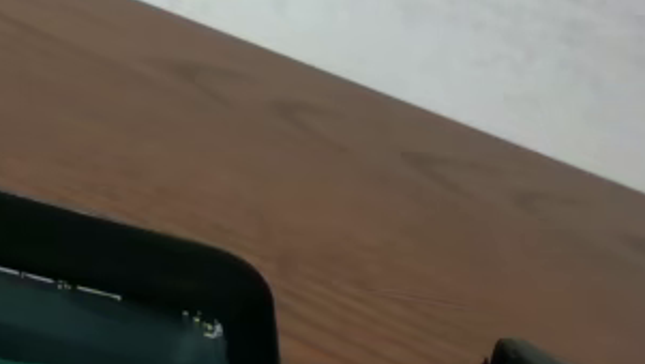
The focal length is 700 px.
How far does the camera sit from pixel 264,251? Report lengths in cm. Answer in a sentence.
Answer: The distance from the camera to pixel 264,251 is 39.2 cm.
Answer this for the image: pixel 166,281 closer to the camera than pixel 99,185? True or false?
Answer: True
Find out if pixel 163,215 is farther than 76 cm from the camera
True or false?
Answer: False
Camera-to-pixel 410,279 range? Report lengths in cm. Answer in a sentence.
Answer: Measured from the camera, pixel 410,279 is 43.2 cm away.
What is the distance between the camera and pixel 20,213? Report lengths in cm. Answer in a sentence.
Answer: The depth of pixel 20,213 is 27.5 cm.
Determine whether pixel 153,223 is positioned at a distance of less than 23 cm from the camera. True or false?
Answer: False
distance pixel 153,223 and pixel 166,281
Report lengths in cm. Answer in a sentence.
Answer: The straight-line distance between pixel 153,223 and pixel 166,281 is 6.7 cm.
